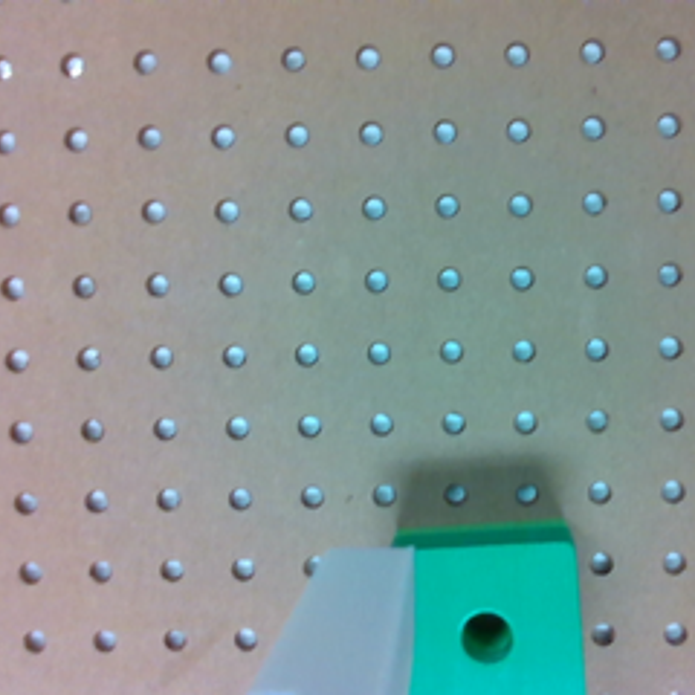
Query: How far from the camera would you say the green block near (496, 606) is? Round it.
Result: The distance from the camera to the green block near (496, 606) comes out to 28 centimetres.
